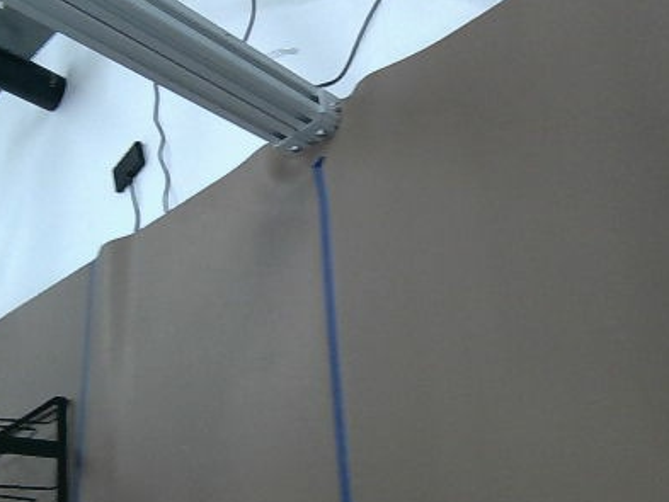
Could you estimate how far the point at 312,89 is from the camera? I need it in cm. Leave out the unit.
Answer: 68.1
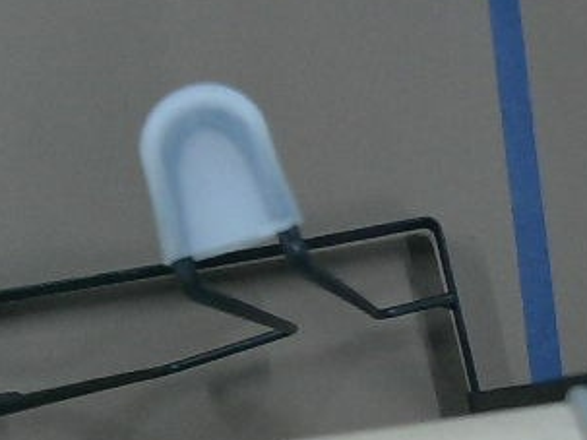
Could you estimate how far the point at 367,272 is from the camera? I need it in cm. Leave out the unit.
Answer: 28.9
